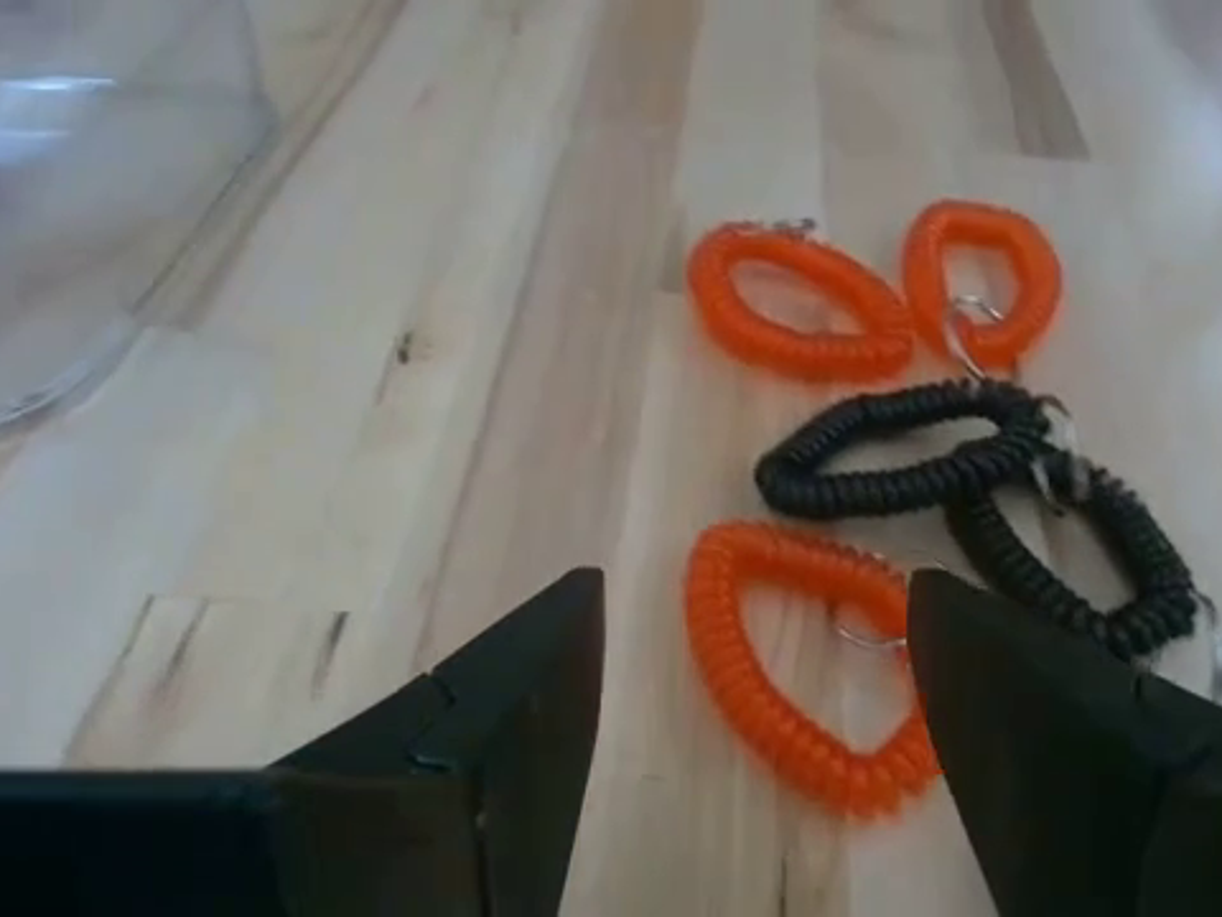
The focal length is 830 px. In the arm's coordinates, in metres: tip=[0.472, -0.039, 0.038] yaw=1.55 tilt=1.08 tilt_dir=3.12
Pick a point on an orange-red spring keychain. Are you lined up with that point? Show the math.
Orange-red spring keychain: pixel (861, 780)
Going straight down, the gripper lands at: (749, 741)
Offset right in the picture ~ 0.018 m
Offset up in the picture ~ -0.007 m
Picture right, in the arm's axes = (cos(yaw), sin(yaw)) = (cos(1.55), sin(1.55)) = (0.021, 1.000)
Picture up, in the arm's axes = (-sin(yaw), cos(yaw)) = (-1.000, 0.021)
Move = offset right * picture right + offset up * picture up = 0.018 * (0.021, 1.000) + (-0.007) * (-1.000, 0.021) = (0.007, 0.018) m
New position = tip + move = (0.472, -0.039) + (0.007, 0.018) = (0.479, -0.021) m
Length of the move = sqrt(0.007**2 + 0.018**2) = 0.019 m
Lined up (within 0.02 m)? 0.019 < 0.02, so yes
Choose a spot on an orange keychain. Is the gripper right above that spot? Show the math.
Orange keychain: pixel (821, 357)
Going straight down, the gripper lands at: (749, 741)
Offset right in the picture ~ 0.022 m
Offset up in the picture ~ 0.093 m
Picture right, in the arm's axes = (cos(yaw), sin(yaw)) = (cos(1.55), sin(1.55)) = (0.021, 1.000)
Picture up, in the arm's axes = (-sin(yaw), cos(yaw)) = (-1.000, 0.021)
Move = offset right * picture right + offset up * picture up = 0.022 * (0.021, 1.000) + 0.093 * (-1.000, 0.021) = (-0.093, 0.024) m
New position = tip + move = (0.472, -0.039) + (-0.093, 0.024) = (0.379, -0.015) m
Length of the move = sqrt((-0.093)**2 + 0.024**2) = 0.096 m
Lined up (within 0.02 m)? 0.096 >= 0.02, so no
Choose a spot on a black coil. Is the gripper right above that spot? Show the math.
Black coil: pixel (810, 492)
Going straight down, the gripper lands at: (749, 741)
Offset right in the picture ~ 0.015 m
Offset up in the picture ~ 0.050 m
Picture right, in the arm's axes = (cos(yaw), sin(yaw)) = (cos(1.55), sin(1.55)) = (0.021, 1.000)
Picture up, in the arm's axes = (-sin(yaw), cos(yaw)) = (-1.000, 0.021)
Move = offset right * picture right + offset up * picture up = 0.015 * (0.021, 1.000) + 0.050 * (-1.000, 0.021) = (-0.050, 0.016) m
New position = tip + move = (0.472, -0.039) + (-0.050, 0.016) = (0.422, -0.023) m
Length of the move = sqrt((-0.050)**2 + 0.016**2) = 0.052 m
Lined up (within 0.02 m)? 0.052 >= 0.02, so no
